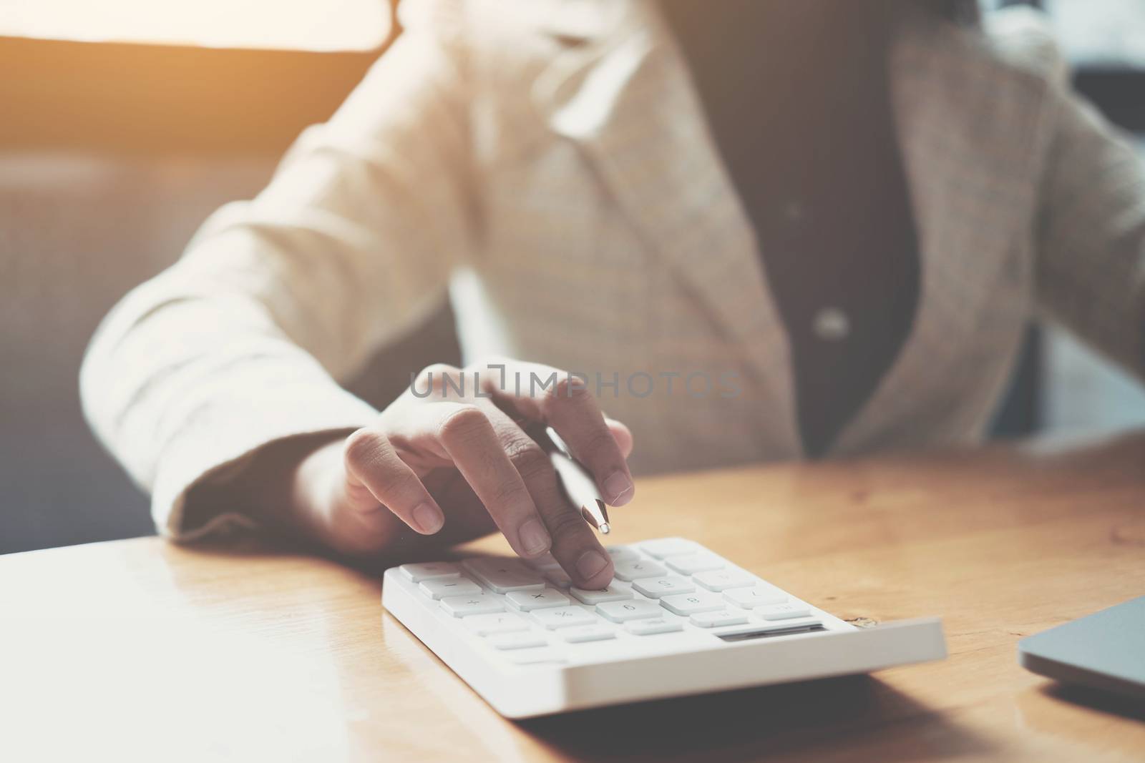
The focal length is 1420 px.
[request] open gripper how much for the white pen? In centimeters, please. Answer in a sentence.
[reply] To fit around the white pen, the fingers should spread 1.1 cm.
[request] Work out how far the white pen is from the camera's viewpoint. In centimeters, please. Answer in a sentence.
[reply] The white pen sits 48.9 cm from the camera.
[request] the depth at the white calculator? In centimeters, please. Answer in a sentence.
[reply] The distance between the camera and the white calculator comes out to 41.2 cm.
